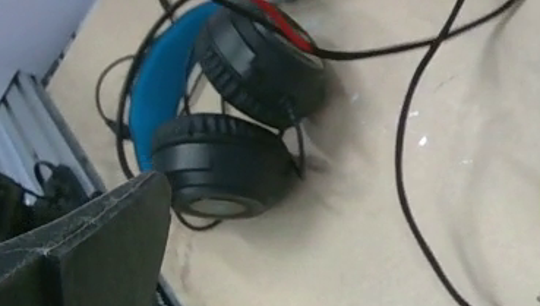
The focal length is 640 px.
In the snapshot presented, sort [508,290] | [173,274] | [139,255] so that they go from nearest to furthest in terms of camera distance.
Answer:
[139,255], [508,290], [173,274]

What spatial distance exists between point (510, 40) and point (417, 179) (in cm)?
11.0

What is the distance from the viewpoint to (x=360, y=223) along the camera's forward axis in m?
0.44

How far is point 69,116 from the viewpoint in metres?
0.75

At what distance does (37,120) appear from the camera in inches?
30.97

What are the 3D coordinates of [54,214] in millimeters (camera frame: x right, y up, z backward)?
(-207, -59, -663)

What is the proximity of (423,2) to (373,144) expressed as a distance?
110mm

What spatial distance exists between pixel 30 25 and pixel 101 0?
0.11 metres

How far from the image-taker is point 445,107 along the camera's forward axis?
41.7 cm

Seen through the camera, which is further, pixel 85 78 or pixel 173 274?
pixel 85 78

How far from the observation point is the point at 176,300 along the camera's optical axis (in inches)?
22.10

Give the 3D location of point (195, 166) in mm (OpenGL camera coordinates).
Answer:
(-47, -8, -430)

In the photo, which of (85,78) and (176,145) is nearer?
(176,145)

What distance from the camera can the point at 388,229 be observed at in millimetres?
426

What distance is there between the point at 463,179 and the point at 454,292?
70 mm

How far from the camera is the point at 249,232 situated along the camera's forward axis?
20.31 inches

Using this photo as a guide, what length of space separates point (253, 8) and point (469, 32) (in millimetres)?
153

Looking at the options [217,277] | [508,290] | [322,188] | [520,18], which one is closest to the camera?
[508,290]

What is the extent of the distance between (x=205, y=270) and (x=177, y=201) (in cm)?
10.2

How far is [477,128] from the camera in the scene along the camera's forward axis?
1.299ft

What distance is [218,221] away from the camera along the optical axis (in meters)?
0.54

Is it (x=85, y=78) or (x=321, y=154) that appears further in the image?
(x=85, y=78)

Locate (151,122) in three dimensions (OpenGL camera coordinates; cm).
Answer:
(-10.1, 2.8, -58.0)
